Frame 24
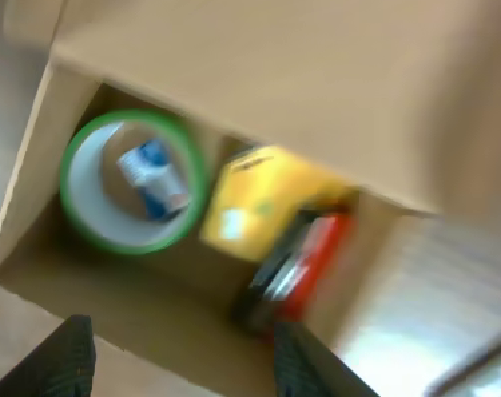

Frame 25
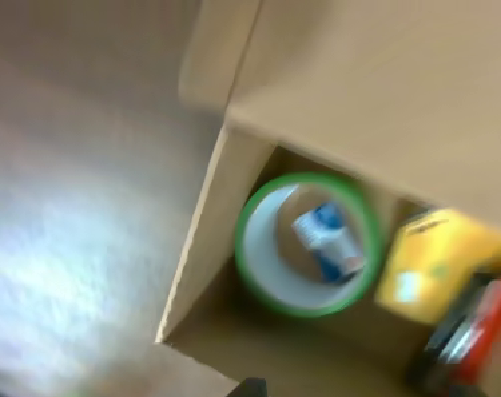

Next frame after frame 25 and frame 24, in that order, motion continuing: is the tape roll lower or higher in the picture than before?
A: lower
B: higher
B

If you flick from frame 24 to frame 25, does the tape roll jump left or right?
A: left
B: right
B

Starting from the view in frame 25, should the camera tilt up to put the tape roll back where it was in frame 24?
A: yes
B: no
B

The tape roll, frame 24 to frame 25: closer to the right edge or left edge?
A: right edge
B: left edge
A

